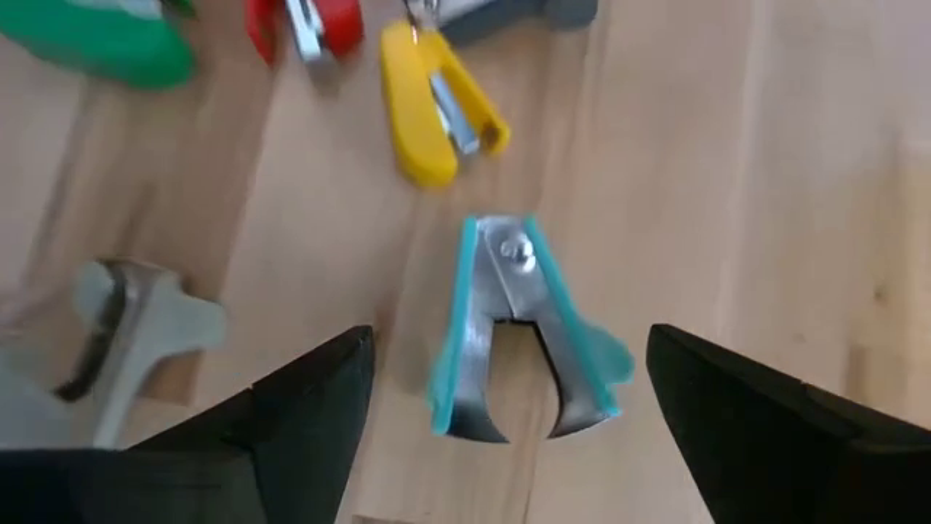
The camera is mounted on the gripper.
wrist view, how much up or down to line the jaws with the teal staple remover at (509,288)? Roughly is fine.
1 centimeter up
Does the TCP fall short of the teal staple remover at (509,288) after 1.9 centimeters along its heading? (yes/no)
no
